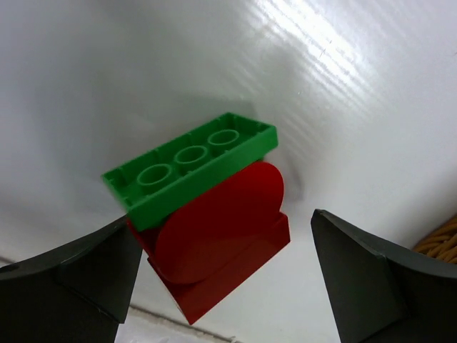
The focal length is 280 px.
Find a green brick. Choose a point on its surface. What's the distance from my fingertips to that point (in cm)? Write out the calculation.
Where the fingertips would meet: at (228, 215), depth ~ 14.9 cm
Green brick: at (161, 180), depth ~ 9.6 cm
Ahead = object depth - fingertip depth = 9.6 - 14.9 = -5.3 cm
Right of the fingertips ~ -2.2 cm
Down from the fingertips ~ -2.0 cm
Straight-line distance = sqrt(ahead**2 + right**2 + down**2) = sqrt((-5.3)**2 + (-2.2)**2 + (-2.0)**2) = 6.1 cm
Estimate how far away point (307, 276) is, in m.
0.203
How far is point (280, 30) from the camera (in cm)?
11.5
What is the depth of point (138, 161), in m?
0.112
